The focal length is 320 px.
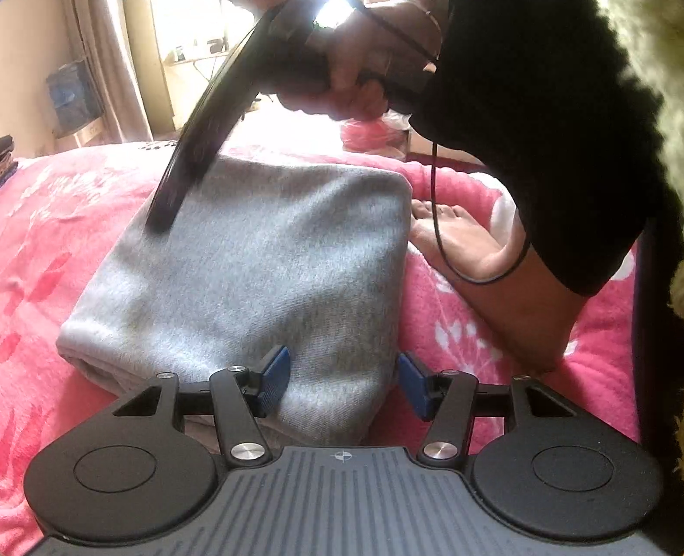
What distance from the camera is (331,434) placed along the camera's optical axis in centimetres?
12.4

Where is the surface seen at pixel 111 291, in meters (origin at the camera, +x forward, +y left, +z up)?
(0.176, 0.152, -0.008)

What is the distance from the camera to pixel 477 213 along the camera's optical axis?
33.2cm

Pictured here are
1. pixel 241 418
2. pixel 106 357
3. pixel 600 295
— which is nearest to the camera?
pixel 241 418

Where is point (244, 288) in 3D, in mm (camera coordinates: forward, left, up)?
(176, 54, -6)

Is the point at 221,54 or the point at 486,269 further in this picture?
the point at 221,54

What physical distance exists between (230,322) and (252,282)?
2.9cm

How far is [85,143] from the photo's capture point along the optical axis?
1246 millimetres

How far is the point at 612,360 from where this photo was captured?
0.20 metres

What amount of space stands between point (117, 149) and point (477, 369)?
24.37 inches

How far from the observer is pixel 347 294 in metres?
0.17

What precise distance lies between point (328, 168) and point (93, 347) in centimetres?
20.7

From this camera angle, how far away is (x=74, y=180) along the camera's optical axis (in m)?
0.39

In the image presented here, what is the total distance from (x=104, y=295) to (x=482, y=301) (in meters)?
0.28

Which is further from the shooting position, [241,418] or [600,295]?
[600,295]

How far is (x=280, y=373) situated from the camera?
0.13m

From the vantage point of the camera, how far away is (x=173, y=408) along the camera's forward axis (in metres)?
0.07
